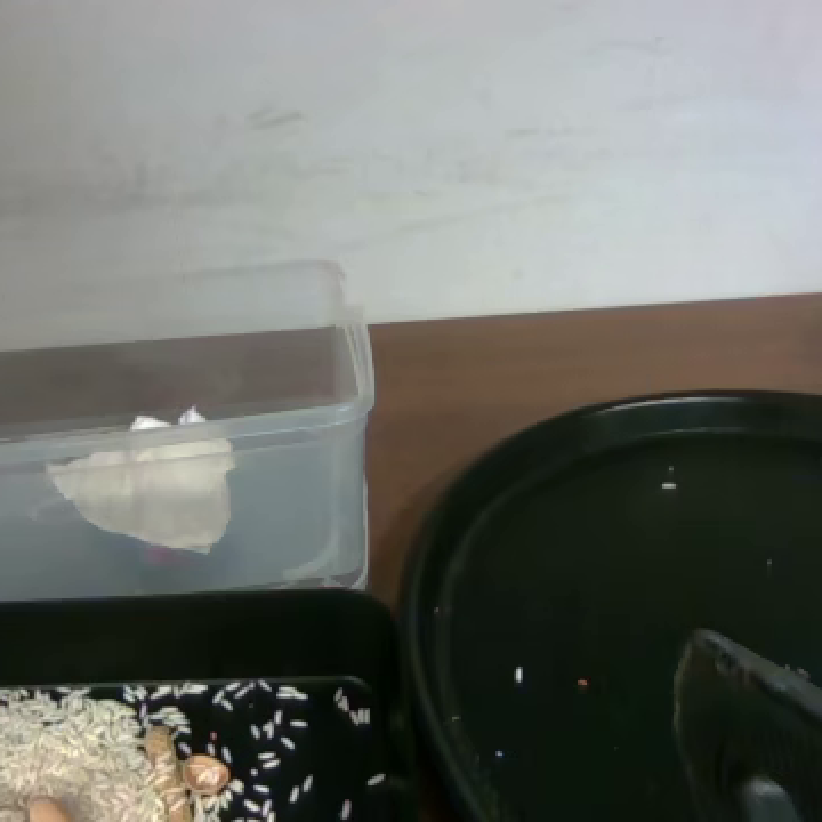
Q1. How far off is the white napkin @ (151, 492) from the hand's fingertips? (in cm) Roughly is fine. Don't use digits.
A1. Twenty-two centimetres.

